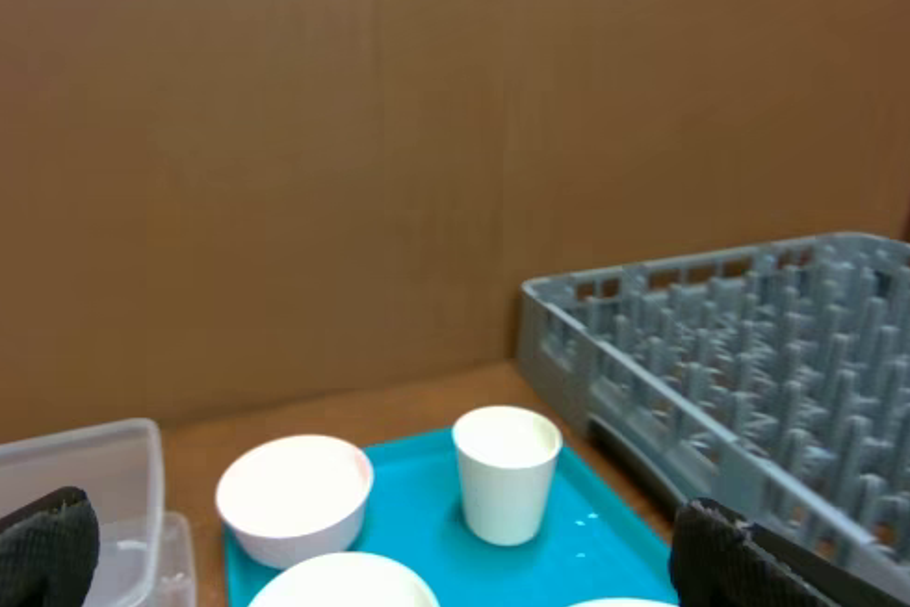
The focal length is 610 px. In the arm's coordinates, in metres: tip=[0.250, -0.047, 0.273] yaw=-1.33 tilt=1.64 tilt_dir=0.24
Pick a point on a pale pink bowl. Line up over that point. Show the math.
Pale pink bowl: pixel (296, 485)
Spot straight below the gripper: below the picture
Error right in the picture ≈ -0.089 m
Error up in the picture ≈ 0.341 m
Picture right, in the arm's axes = (cos(yaw), sin(yaw)) = (cos(-1.33), sin(-1.33)) = (0.238, -0.971)
Picture up, in the arm's axes = (-sin(yaw), cos(yaw)) = (0.971, 0.238)
Move = error right * picture right + error up * picture up = -0.089 * (0.238, -0.971) + 0.341 * (0.971, 0.238) = (0.310, 0.168) m
New position = tip + move = (0.250, -0.047) + (0.310, 0.168) = (0.560, 0.121) m
Length of the move = sqrt(0.310^2 + 0.168^2) = 0.353 m
Lined up to begin with (within 0.02 m)? 0.353 >= 0.02, so no
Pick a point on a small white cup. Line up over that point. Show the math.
Small white cup: pixel (506, 437)
Spot straight below the gripper: below the picture
Error right in the picture ≈ 0.083 m
Error up in the picture ≈ 0.320 m
Picture right, in the arm's axes = (cos(yaw), sin(yaw)) = (cos(-1.33), sin(-1.33)) = (0.238, -0.971)
Picture up, in the arm's axes = (-sin(yaw), cos(yaw)) = (0.971, 0.238)
Move = error right * picture right + error up * picture up = 0.083 * (0.238, -0.971) + 0.320 * (0.971, 0.238) = (0.330, -0.004) m
New position = tip + move = (0.250, -0.047) + (0.330, -0.004) = (0.580, -0.051) m
Length of the move = sqrt(0.330^2 + (-0.004)^2) = 0.330 m
Lined up to begin with (within 0.02 m)? 0.330 >= 0.02, so no
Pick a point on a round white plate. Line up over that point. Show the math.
Round white plate: pixel (350, 594)
Spot straight below the gripper: below the picture
Error right in the picture ≈ -0.035 m
Error up in the picture ≈ 0.213 m
Picture right, in the arm's axes = (cos(yaw), sin(yaw)) = (cos(-1.33), sin(-1.33)) = (0.238, -0.971)
Picture up, in the arm's axes = (-sin(yaw), cos(yaw)) = (0.971, 0.238)
Move = error right * picture right + error up * picture up = -0.035 * (0.238, -0.971) + 0.213 * (0.971, 0.238) = (0.198, 0.085) m
New position = tip + move = (0.250, -0.047) + (0.198, 0.085) = (0.448, 0.038) m
Length of the move = sqrt(0.198^2 + 0.085^2) = 0.215 m
Lined up to begin with (within 0.02 m)? 0.215 >= 0.02, so no
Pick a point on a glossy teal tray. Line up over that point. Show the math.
Glossy teal tray: pixel (597, 555)
Spot straight below the gripper: below the picture
Error right in the picture ≈ 0.142 m
Error up in the picture ≈ 0.266 m
Picture right, in the arm's axes = (cos(yaw), sin(yaw)) = (cos(-1.33), sin(-1.33)) = (0.238, -0.971)
Picture up, in the arm's axes = (-sin(yaw), cos(yaw)) = (0.971, 0.238)
Move = error right * picture right + error up * picture up = 0.142 * (0.238, -0.971) + 0.266 * (0.971, 0.238) = (0.292, -0.075) m
New position = tip + move = (0.250, -0.047) + (0.292, -0.075) = (0.542, -0.122) m
Length of the move = sqrt(0.292^2 + (-0.075)^2) = 0.301 m
Lined up to begin with (within 0.02 m)? 0.301 >= 0.02, so no
